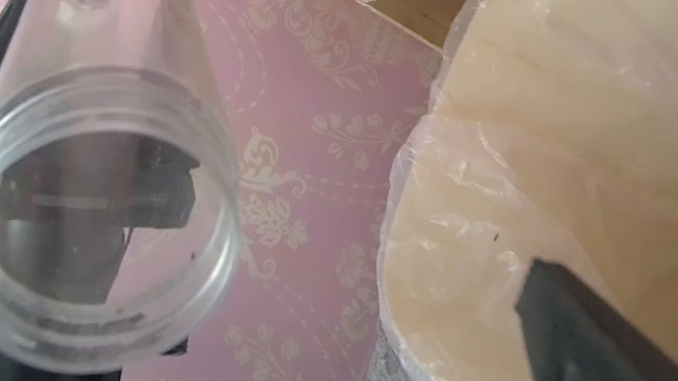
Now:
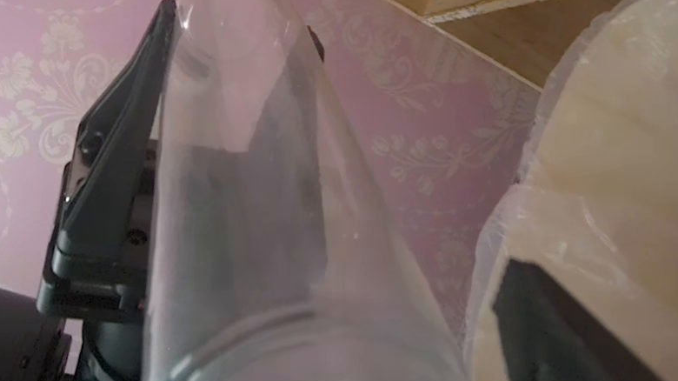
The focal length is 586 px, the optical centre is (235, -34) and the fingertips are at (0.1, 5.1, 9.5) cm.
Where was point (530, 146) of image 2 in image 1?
[437, 83]
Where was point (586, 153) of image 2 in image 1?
[484, 88]
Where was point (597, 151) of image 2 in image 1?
[493, 86]
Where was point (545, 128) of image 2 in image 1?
[450, 66]
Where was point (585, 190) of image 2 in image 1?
[482, 118]
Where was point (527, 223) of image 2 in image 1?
[433, 147]
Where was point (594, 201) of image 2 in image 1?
[489, 126]
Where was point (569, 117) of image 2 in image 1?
[470, 57]
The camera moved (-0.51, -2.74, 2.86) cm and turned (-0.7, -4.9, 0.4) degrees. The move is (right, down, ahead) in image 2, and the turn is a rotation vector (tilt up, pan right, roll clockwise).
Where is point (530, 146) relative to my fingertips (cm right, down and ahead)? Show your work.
In image 1: (437, 83)
Lens distortion: small
Without the rotation = (437, 83) rotated by (0.7, 4.9, -0.4) degrees = (495, 78)
Disparity in y = 78 − 146 = -68 px
Pixels from centre = 78 − (-34) = 112 px
Depth = (focal length × move down − pixels from centre × move ahead) / disparity = (586 × (-2.74) − 112 × 2.86) / (-68) = (-1605.64 − 320.32) / (-68) = -1925.96 / (-68) = 28.3 cm
Right of the camera ≈ 14.2 cm
Down from the camera ≈ 8.1 cm
Offset = (right, down, depth) − fingertips = (14.2, 8.1, 28.3) − (0.1, 5.1, 9.5) = (14.1, 3.0, 18.8) cm
Between the fingers? no
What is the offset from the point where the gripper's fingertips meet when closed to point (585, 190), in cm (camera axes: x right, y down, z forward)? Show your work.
In image 1: (482, 118)
Lens distortion: small
Without the rotation = (482, 118) rotated by (0.7, 4.9, -0.4) degrees = (544, 115)
Disparity in y = 115 − 190 = -75 px
Pixels from centre = 115 − (-34) = 149 px
Depth = (focal length × move down − pixels from centre × move ahead) / disparity = (586 × (-2.74) − 149 × 2.86) / (-75) = (-1605.64 − 426.14) / (-75) = -2031.78 / (-75) = 27.1 cm
Right of the camera ≈ 16.2 cm
Down from the camera ≈ 9.7 cm
Offset = (right, down, depth) − fingertips = (16.2, 9.7, 27.1) − (0.1, 5.1, 9.5) = (16.1, 4.6, 17.6) cm
Between the fingers? no
